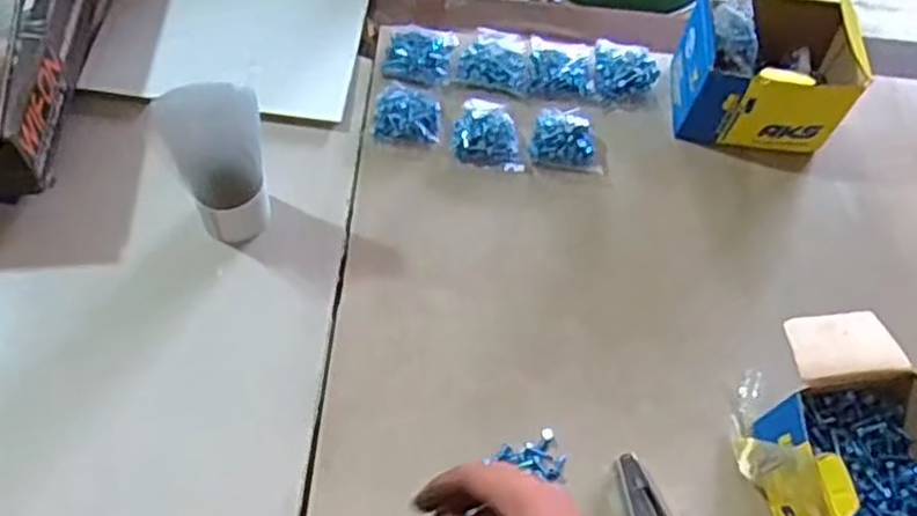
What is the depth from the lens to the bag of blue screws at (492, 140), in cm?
77.5
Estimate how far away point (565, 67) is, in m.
0.811
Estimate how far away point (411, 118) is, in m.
0.779
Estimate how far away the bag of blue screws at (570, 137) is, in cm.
77.6
